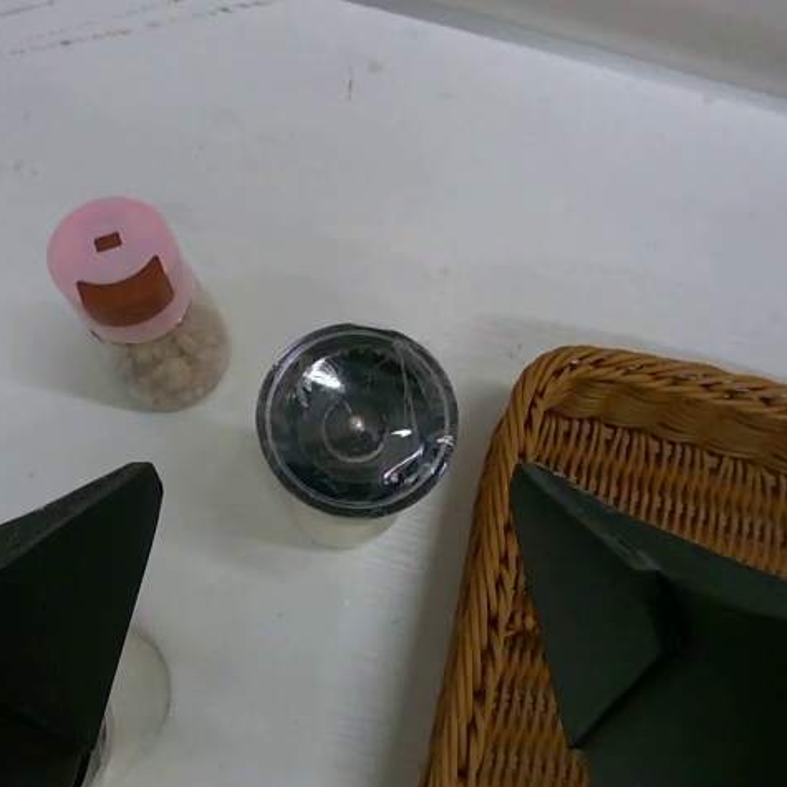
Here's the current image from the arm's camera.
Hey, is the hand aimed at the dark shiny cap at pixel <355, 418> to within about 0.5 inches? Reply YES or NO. NO
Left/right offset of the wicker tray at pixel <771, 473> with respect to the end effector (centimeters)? I'd say 22.1 centimeters to the right.
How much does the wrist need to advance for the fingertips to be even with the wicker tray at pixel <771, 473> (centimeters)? About 10.1 centimeters, forward only.
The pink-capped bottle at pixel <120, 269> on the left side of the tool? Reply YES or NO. YES
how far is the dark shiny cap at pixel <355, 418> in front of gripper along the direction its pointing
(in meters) Still 0.041 meters.
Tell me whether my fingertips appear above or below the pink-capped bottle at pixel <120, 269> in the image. The fingertips appear below the pink-capped bottle at pixel <120, 269> in the image.
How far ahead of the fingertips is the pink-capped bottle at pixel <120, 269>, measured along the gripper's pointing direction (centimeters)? 10.5 centimeters from the fingertips.
